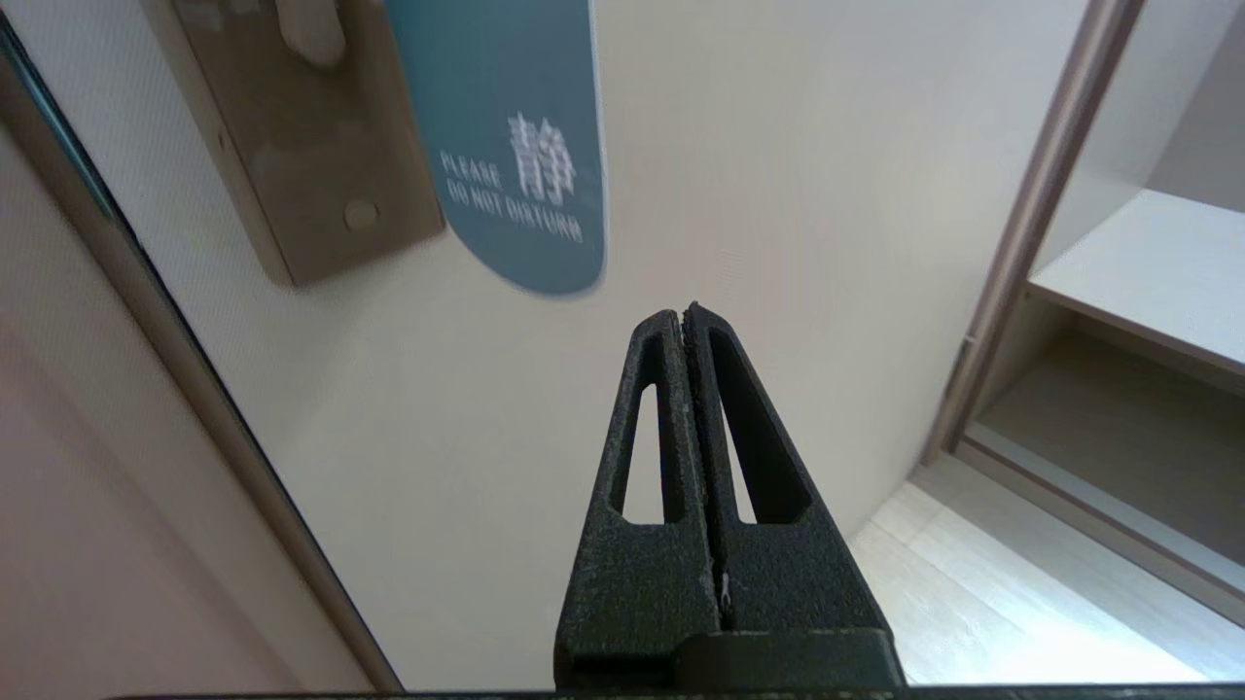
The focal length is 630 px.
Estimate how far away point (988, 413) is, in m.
1.198
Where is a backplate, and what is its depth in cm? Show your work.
Pixel: (301, 146)
Edges: (210, 151), (403, 79)
Apparent span = √((403 − 210)² + (151 − 79)²) = 206 px
Physical span ≈ 7.1 cm
Depth = focal length × physical span / apparent span = 630 × 7.1 / 206 = 21.7 cm
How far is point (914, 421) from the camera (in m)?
1.034
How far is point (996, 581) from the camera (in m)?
1.012
